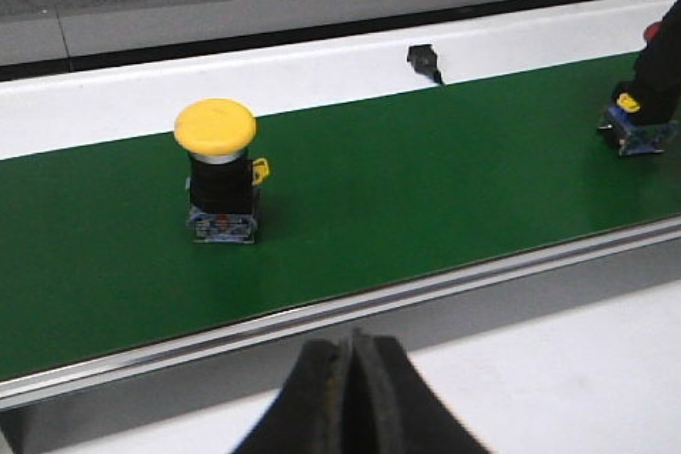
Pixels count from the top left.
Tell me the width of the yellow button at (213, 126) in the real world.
0.036 m

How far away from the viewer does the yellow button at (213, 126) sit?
0.315 m

